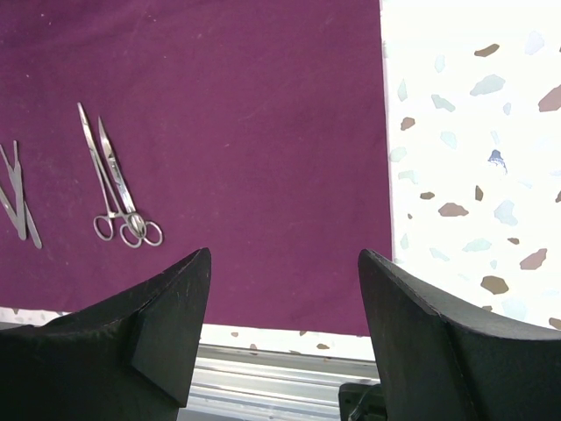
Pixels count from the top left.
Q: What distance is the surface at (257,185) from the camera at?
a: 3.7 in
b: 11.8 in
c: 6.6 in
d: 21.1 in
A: b
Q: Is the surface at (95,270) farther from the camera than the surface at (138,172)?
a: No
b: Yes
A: b
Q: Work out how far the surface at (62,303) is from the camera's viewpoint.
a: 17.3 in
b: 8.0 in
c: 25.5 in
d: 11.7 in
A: a
